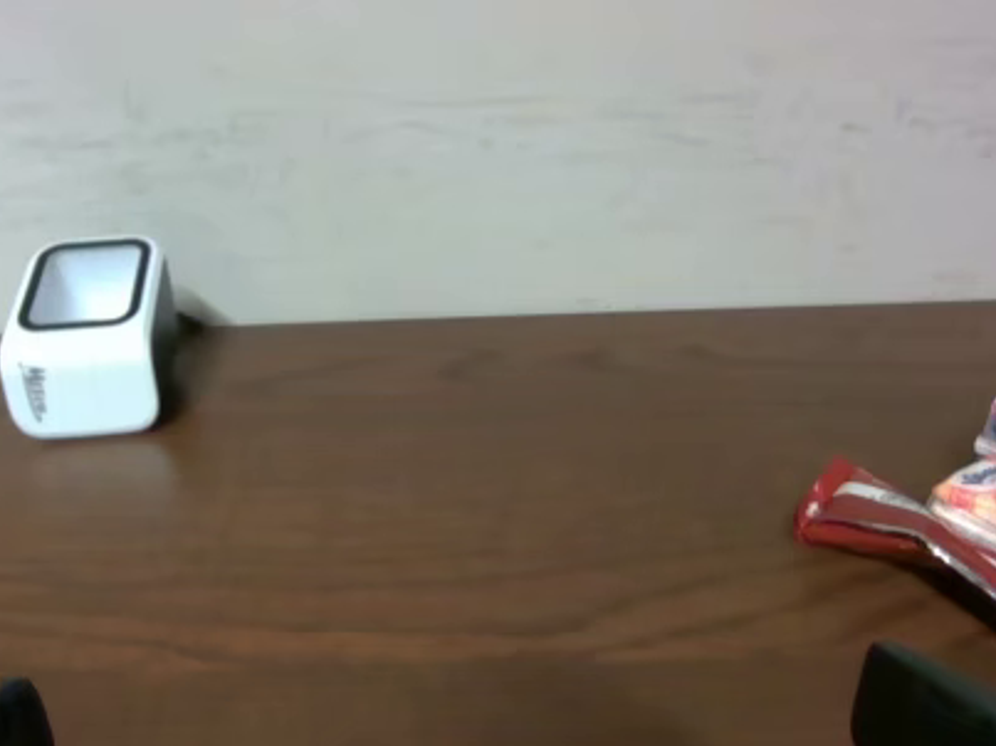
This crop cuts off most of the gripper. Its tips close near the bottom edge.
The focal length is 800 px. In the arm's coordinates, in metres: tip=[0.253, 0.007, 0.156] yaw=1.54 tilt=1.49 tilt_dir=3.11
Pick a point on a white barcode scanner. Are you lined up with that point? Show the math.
White barcode scanner: pixel (87, 334)
Spot straight below the gripper: below the picture
Offset right in the picture ≈ -0.202 m
Offset up in the picture ≈ 0.363 m
Picture right, in the arm's axes = (cos(yaw), sin(yaw)) = (cos(1.54), sin(1.54)) = (0.031, 1.000)
Picture up, in the arm's axes = (-sin(yaw), cos(yaw)) = (-1.000, 0.031)
Move = offset right · picture right + offset up · picture up = -0.202 · (0.031, 1.000) + 0.363 · (-1.000, 0.031) = (-0.369, -0.191) m
Goal = tip + move = (0.253, 0.007) + (-0.369, -0.191) = (-0.116, -0.184) m
Length of the move = √((-0.369)² + (-0.191)²) = 0.416 m
Lined up (within 0.02 m)? 0.416 ≥ 0.02, so no
